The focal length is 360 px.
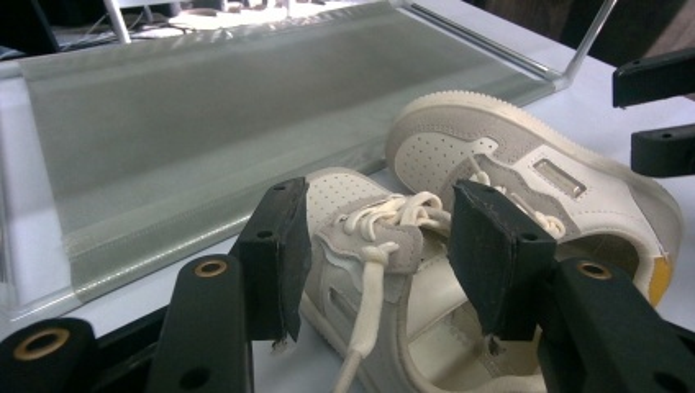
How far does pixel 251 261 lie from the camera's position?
74 mm

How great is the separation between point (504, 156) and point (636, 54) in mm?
1262

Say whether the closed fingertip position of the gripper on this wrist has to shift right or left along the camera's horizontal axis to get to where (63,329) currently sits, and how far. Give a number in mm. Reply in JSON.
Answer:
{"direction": "left", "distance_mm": 55}

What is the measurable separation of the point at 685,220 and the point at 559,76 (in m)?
0.193

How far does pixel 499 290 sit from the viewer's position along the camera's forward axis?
0.075 m

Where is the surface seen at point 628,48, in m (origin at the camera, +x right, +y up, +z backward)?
(0.858, 0.455, -1.079)

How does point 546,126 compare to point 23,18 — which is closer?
point 546,126

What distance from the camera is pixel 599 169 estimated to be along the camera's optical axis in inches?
6.96

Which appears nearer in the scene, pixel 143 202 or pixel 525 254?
pixel 525 254

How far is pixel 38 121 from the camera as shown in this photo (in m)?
0.260

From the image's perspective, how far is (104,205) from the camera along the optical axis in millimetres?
210

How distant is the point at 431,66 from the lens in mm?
377

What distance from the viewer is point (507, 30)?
1.578 ft

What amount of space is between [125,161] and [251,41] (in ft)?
0.684

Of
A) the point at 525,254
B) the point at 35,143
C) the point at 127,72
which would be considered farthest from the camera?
the point at 127,72

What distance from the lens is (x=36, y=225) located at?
0.653 ft

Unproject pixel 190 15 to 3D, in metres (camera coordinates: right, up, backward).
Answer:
(-0.866, 1.004, -1.953)

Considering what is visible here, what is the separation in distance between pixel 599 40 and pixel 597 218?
4.296 feet

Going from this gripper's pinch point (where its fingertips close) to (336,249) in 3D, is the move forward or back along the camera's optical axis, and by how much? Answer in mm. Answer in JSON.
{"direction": "forward", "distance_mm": 20}

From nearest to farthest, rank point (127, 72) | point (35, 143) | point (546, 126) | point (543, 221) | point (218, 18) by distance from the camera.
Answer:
point (543, 221) < point (546, 126) < point (35, 143) < point (127, 72) < point (218, 18)

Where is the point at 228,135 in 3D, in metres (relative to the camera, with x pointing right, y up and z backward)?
(-0.089, 0.046, -0.266)

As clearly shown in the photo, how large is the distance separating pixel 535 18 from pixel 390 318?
5.002 feet

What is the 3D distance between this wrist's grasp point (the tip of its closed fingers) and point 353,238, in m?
0.019

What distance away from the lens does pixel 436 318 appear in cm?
12.7

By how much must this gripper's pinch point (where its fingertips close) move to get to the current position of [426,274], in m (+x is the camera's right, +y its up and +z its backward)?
(0.019, -0.020, -0.015)

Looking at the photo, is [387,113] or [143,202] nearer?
[143,202]

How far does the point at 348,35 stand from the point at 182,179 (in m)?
0.279
